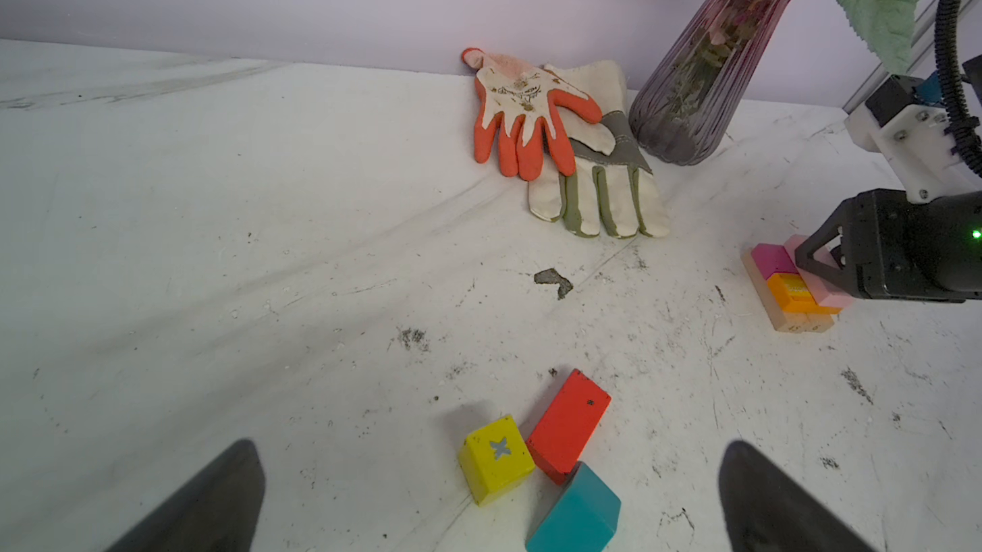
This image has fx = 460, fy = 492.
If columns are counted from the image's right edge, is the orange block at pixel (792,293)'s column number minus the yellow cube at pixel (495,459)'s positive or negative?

Negative.

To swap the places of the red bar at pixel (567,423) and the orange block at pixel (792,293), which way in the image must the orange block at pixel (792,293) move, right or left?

Left.

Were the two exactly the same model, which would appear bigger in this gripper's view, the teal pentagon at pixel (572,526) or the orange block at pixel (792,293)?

The teal pentagon.

